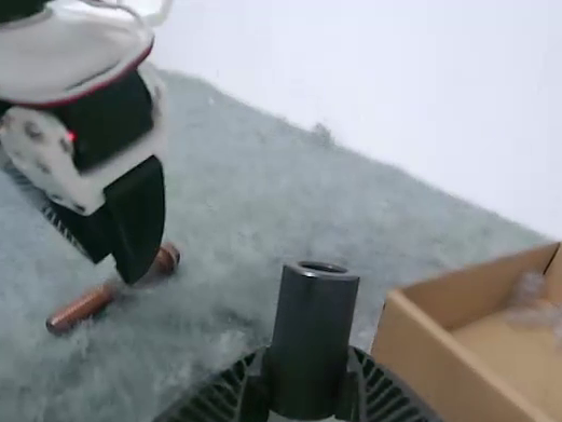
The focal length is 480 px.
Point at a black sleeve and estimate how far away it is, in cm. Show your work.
Position in the image: (310, 325)
Edge pixels: (273, 334), (348, 347)
Apparent size = sqrt((348 - 273)^2 + (347 - 334)^2) = 76 px
Real size ≈ 1.9 cm
Depth = focal length * real size / apparent size = 480 * 1.9 / 76 = 12.0 cm
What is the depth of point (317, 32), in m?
0.506
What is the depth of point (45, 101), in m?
0.125
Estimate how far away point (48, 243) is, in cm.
25.4
